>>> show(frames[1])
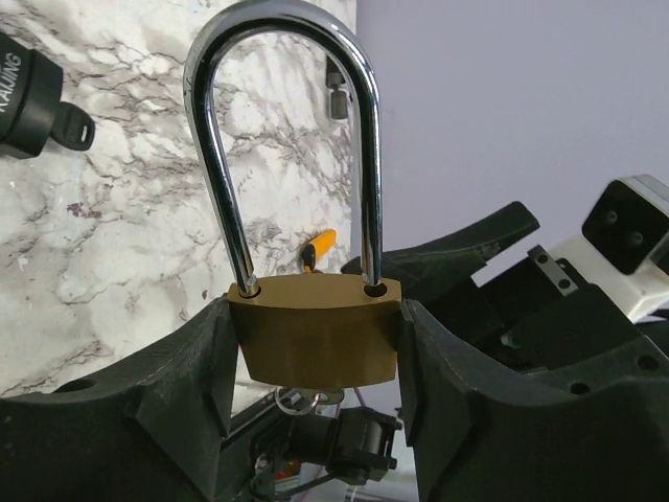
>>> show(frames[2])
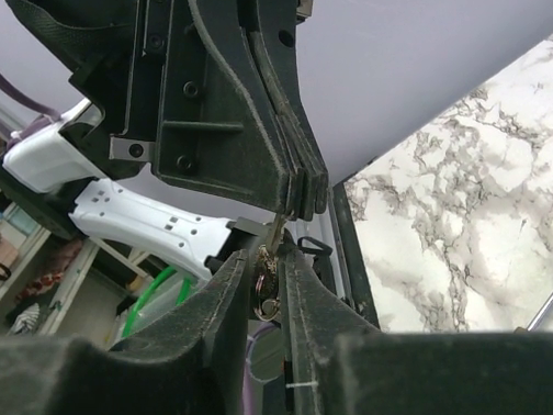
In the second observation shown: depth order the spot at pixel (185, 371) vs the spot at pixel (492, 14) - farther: The spot at pixel (492, 14).
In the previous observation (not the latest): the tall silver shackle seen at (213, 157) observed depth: 10 centimetres.
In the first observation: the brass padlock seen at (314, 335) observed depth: 13 centimetres.
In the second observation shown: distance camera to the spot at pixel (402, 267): 47 centimetres.
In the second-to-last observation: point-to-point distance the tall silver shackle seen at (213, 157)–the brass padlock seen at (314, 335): 6 centimetres.
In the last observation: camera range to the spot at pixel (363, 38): 61 centimetres.
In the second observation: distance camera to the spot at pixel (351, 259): 54 centimetres.
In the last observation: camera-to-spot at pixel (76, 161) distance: 38 centimetres.
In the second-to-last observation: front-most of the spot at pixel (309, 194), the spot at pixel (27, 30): The spot at pixel (27, 30).
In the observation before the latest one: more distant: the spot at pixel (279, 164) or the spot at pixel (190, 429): The spot at pixel (279, 164).
